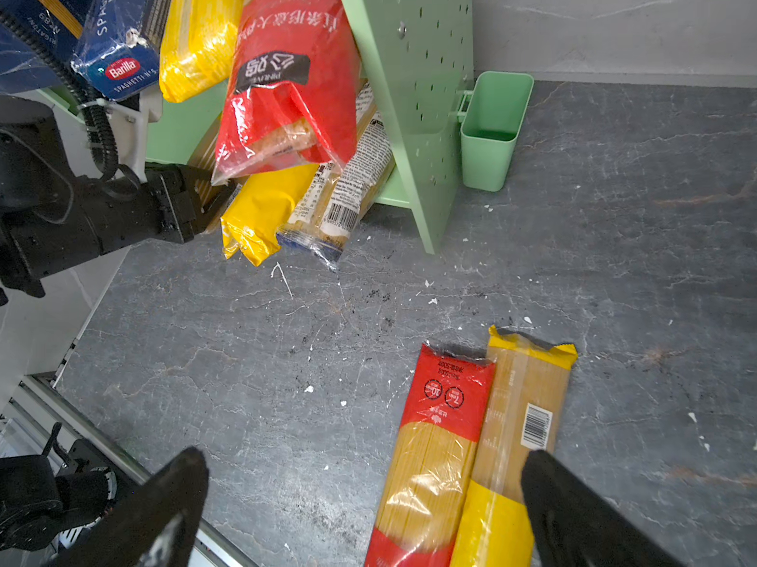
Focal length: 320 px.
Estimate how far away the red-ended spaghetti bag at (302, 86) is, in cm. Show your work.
Physical size ≈ 6.7 cm
Opposite edges: (228, 84), (357, 89)
Size in pixels = √((357 - 228)² + (89 - 84)²) = 129 px
Depth = focal length · physical size / size in pixels = 320 · 6.7 / 129 = 16.6 cm
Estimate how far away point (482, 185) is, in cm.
43.3
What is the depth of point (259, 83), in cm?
15.6
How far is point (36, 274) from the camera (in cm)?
24.1
